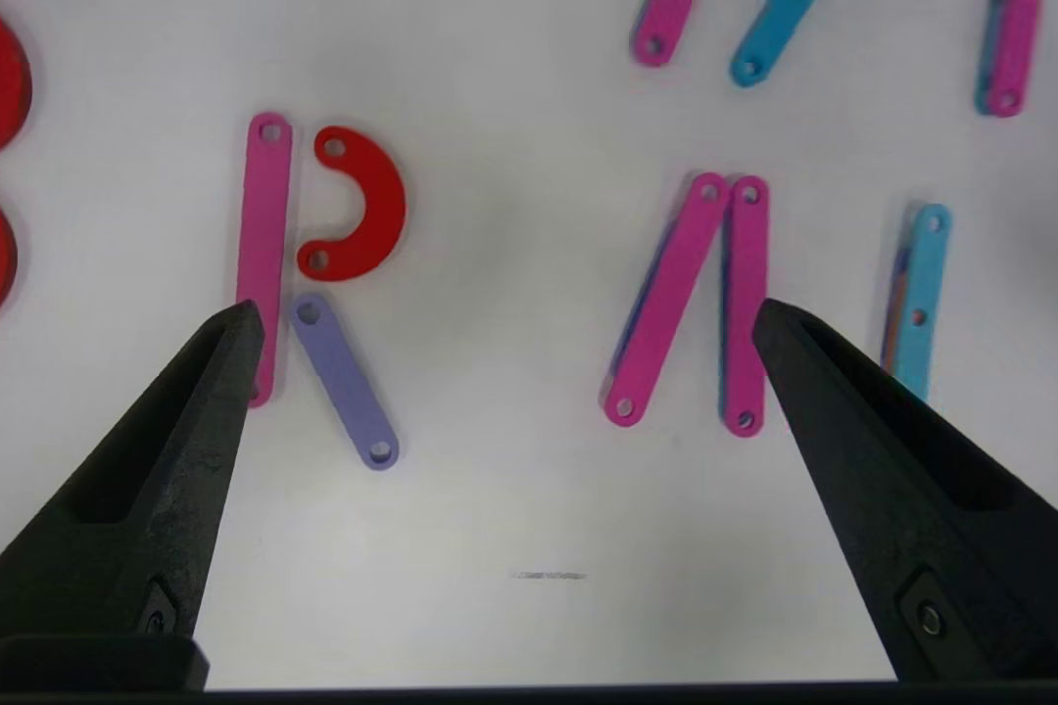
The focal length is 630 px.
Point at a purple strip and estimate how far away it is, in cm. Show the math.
Pixel: (345, 382)
Endpoints: (301, 295), (388, 468)
Apparent span = √((388 − 301)² + (468 − 295)²) = 194 px
True span ≈ 8.9 cm
Distance from the camera = focal length × true span ÷ apparent span = 630 × 8.9 ÷ 194 = 28.9 cm
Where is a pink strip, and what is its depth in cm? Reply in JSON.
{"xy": [264, 245], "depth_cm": 27.6}
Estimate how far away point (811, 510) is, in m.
0.339
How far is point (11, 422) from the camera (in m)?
0.267
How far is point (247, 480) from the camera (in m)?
0.286
